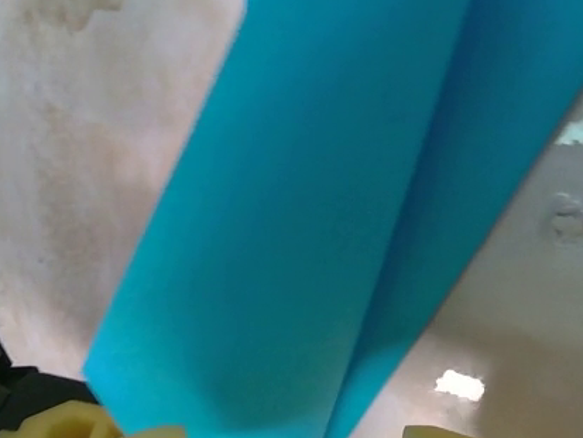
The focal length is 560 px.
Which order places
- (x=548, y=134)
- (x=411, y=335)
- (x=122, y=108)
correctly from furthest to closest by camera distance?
(x=122, y=108), (x=411, y=335), (x=548, y=134)

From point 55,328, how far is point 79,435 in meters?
0.130

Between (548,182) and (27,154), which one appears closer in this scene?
(548,182)

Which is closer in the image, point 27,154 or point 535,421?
point 535,421

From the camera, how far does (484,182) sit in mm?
87

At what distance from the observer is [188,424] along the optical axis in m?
0.100

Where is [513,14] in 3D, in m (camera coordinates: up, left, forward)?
(0.029, -0.031, 0.079)

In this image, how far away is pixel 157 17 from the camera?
14.8cm

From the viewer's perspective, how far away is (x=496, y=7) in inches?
3.19

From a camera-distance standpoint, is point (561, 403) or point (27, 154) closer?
point (561, 403)

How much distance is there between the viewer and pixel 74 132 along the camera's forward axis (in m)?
0.198

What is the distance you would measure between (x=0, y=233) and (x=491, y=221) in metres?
0.270

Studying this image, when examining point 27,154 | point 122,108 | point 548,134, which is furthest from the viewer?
point 27,154

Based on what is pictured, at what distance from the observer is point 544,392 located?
8.5 cm

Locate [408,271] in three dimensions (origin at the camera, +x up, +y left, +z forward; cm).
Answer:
(-0.9, -2.1, 9.8)

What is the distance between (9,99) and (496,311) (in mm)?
231

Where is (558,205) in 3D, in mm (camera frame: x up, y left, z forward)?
(2, -39, 80)

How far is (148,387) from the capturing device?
95 mm

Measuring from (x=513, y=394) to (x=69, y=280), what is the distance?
0.186 m

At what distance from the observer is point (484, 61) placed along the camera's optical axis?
0.083m

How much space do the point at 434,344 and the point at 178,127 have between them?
88mm

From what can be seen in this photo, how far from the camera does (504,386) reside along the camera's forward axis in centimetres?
9.0

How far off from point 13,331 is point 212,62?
234 mm
